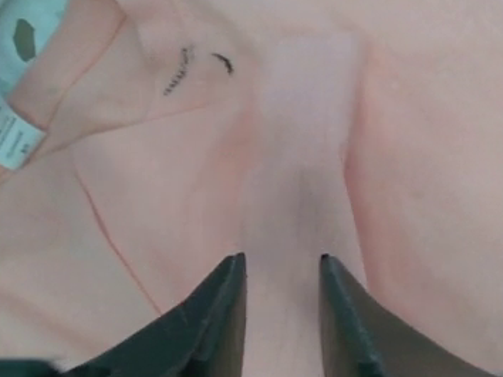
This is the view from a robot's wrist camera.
If the cloth at pixel (436, 70) were dragged vertically to the bottom of the photo, would the bottom-right quarter contain it?
=> yes
In which direction, right or left, would the cloth at pixel (436, 70) travel across the frame if it were brought toward the middle?
=> left
